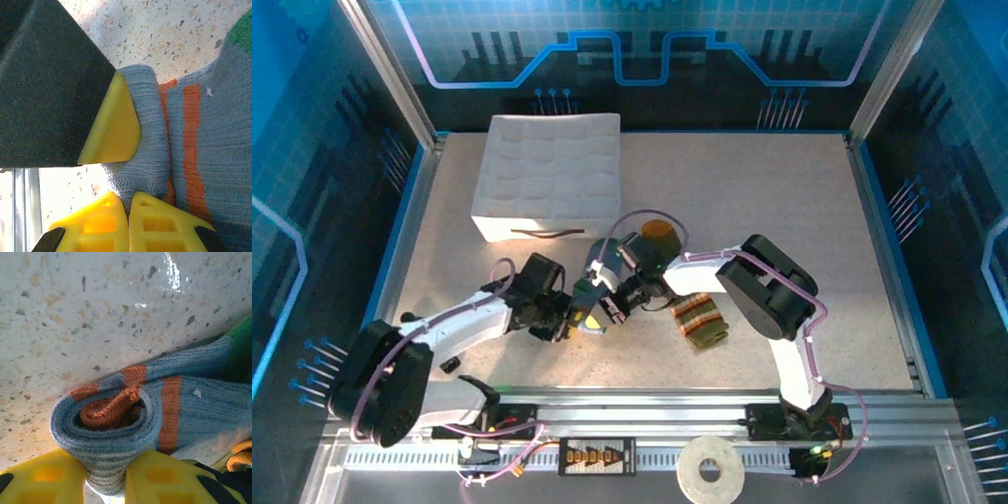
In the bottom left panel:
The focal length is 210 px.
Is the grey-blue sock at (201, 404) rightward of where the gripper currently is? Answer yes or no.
yes
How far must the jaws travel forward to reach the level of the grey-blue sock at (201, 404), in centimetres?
1
